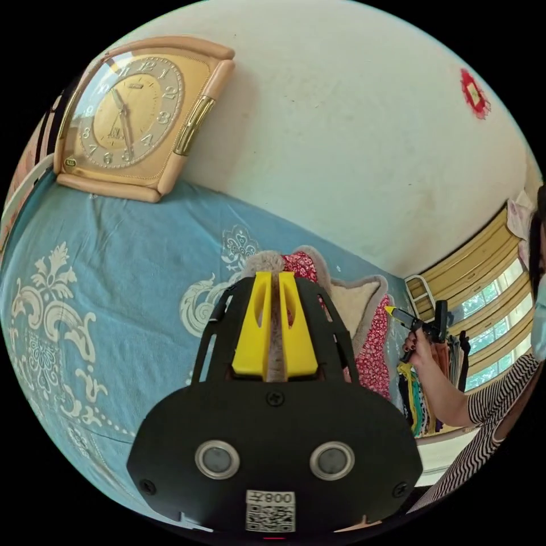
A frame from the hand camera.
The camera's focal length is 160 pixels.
Could you estimate how far pixel column 155, row 352 is from the camera? Answer in inches. Just the number. 6.9
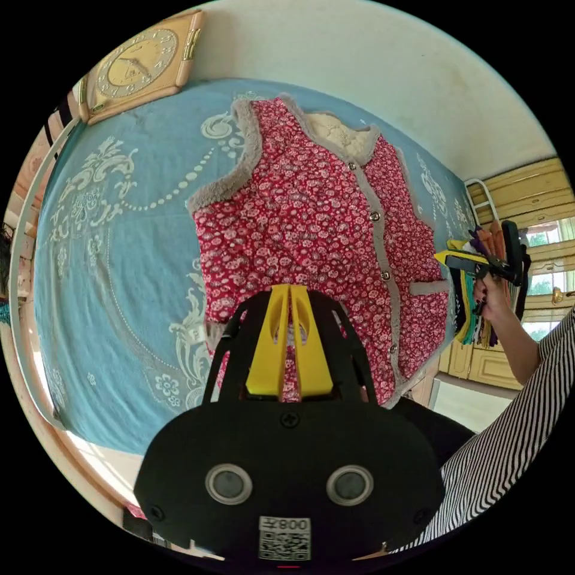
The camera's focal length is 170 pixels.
Could you estimate how far pixel column 364, row 222 is from the camera? Answer in inches. Just the number. 9.6
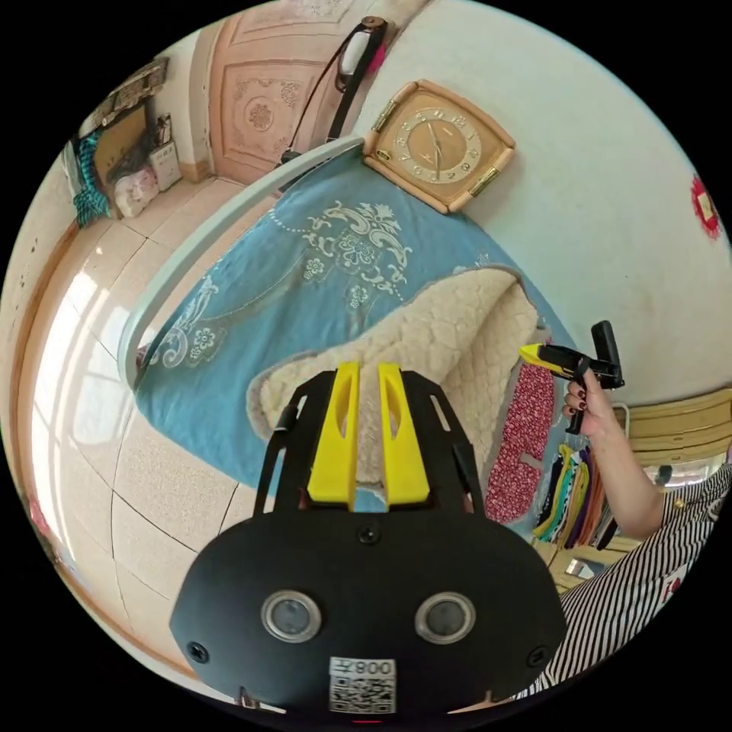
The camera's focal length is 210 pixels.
Could you estimate how far pixel column 382, row 223 is from the camera? Answer in inches. Just the number. 16.0
